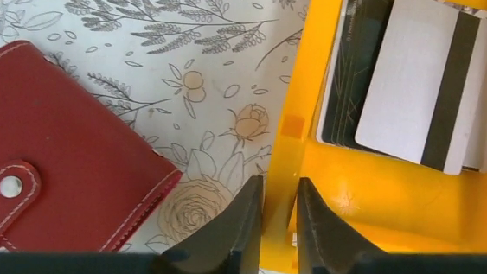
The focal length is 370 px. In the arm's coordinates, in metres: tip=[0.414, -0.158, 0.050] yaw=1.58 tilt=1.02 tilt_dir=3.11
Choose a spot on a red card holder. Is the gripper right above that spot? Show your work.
Red card holder: at (54, 178)
Where the gripper would land: (281, 183)
Gap right in the image ≈ -0.103 m
Gap up in the image ≈ 0.002 m
Image right, in the arm's axes = (cos(yaw), sin(yaw)) = (cos(1.58), sin(1.58)) = (-0.009, 1.000)
Image up, in the arm's axes = (-sin(yaw), cos(yaw)) = (-1.000, -0.009)
Move = gap right * image right + gap up * image up = -0.103 * (-0.009, 1.000) + 0.002 * (-1.000, -0.009) = (-0.001, -0.103) m
Target = tip + move = (0.414, -0.158) + (-0.001, -0.103) = (0.413, -0.261) m
Length of the move = sqrt((-0.001)^2 + (-0.103)^2) = 0.103 m
Lined up (within 0.02 m)? 0.103 >= 0.02, so no
